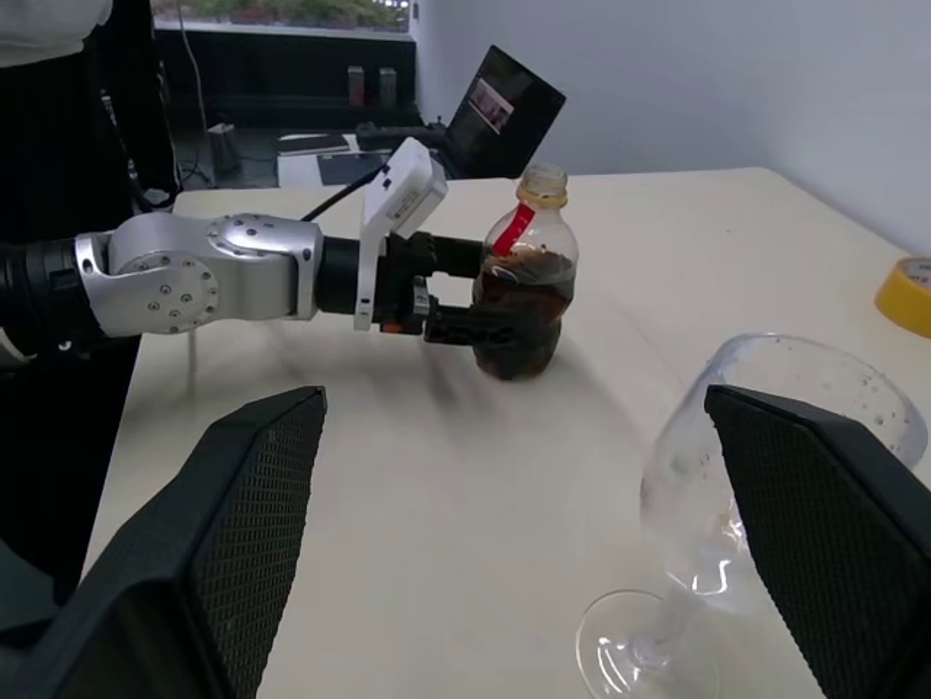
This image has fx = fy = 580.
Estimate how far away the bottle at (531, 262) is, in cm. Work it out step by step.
Physical span ≈ 15.1 cm
Edge pixels: (499, 379), (557, 168)
Apparent span = √((557 − 499)² + (379 − 168)²) = 219 px
Distance from the camera = focal length × physical span / apparent span = 580 × 15.1 / 219 = 40.0 cm
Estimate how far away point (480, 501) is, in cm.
33.7
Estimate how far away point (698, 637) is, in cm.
28.0
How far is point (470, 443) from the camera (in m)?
0.370
